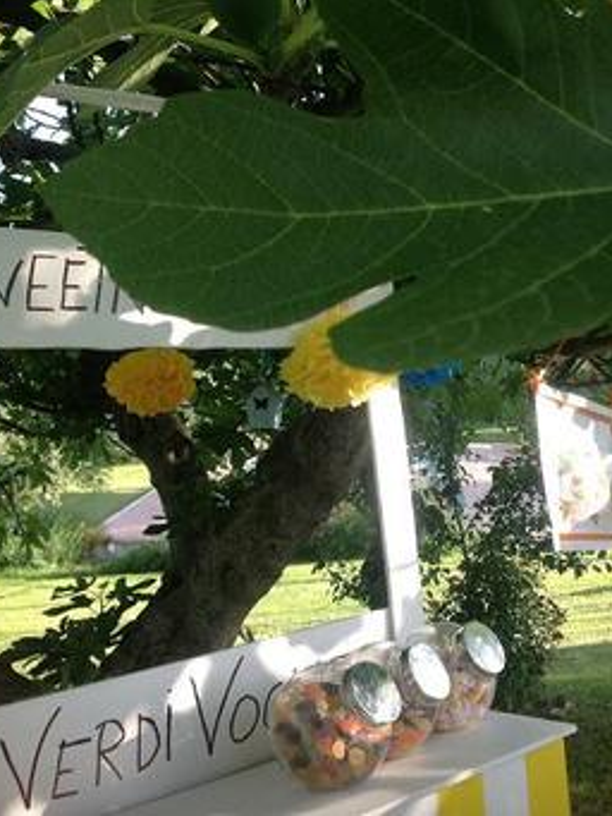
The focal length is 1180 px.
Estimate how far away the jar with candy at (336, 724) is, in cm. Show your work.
Endpoints: (269, 715), (400, 715)
True size ~ 12.8 cm
Size in pixels = 400 - 269 = 131 px
Depth = focal length * true size / size in pixels = 1180 * 12.8 / 131 = 115.3 cm
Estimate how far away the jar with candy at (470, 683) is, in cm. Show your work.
Endpoints: (466, 621), (465, 727)
True size ~ 11.9 cm
Size in pixels = sqrt((466 - 465)**2 + (727 - 621)**2) = 106 px
Depth = focal length * true size / size in pixels = 1180 * 11.9 / 106 = 132.5 cm
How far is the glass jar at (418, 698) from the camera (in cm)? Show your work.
Endpoints: (381, 644), (404, 757)
True size ~ 12.1 cm
Size in pixels = sqrt((404 - 381)**2 + (757 - 644)**2) = 115 px
Depth = focal length * true size / size in pixels = 1180 * 12.1 / 115 = 124.2 cm
